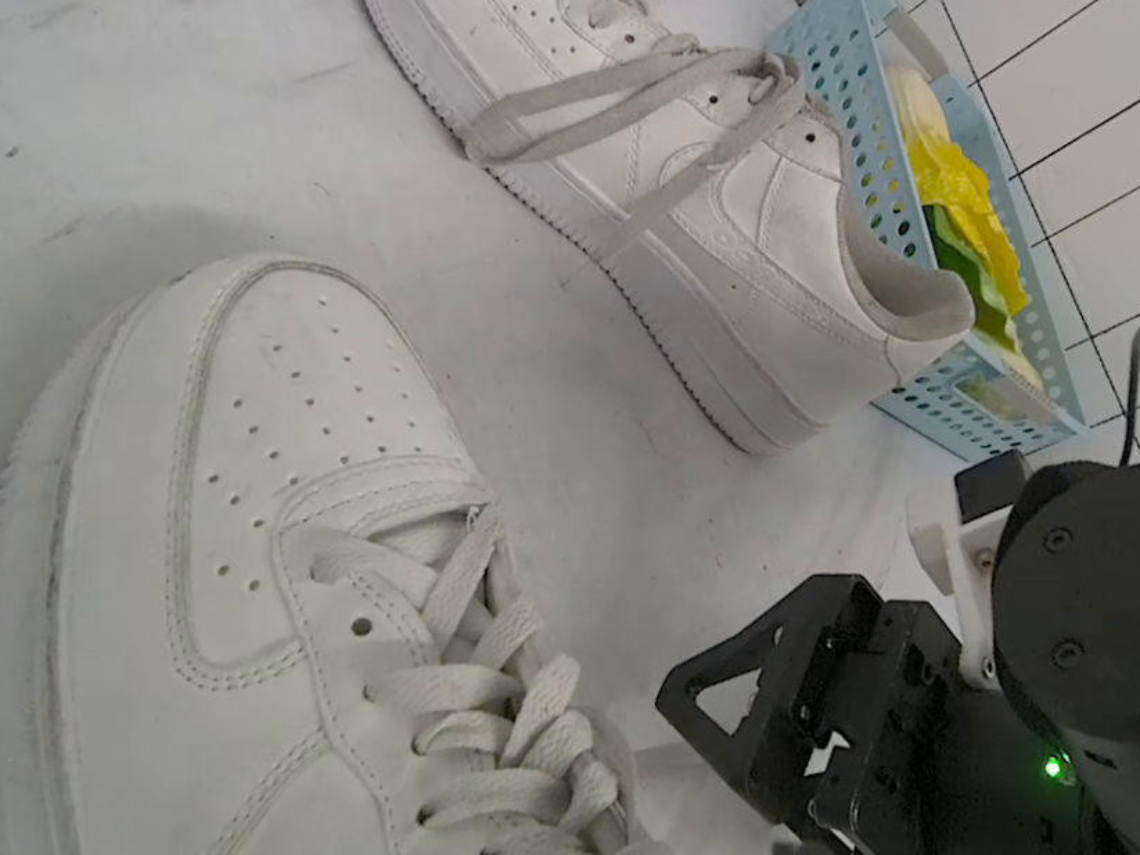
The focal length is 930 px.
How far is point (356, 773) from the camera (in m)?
0.165
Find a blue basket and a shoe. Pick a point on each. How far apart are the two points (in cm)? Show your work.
Blue basket: pixel (959, 403), depth ≈ 55.2 cm
Shoe: pixel (664, 144), depth ≈ 35.3 cm
Offset across the image ≈ 19.1 cm
Depth offset = 55.2 - 35.3 = 19.9 cm
Distance = sqrt(offset across the image^2 + depth offset^2) = sqrt(19.1^2 + 19.9^2) = 27.6 cm
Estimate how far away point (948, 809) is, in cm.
22.7
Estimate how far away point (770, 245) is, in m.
0.361
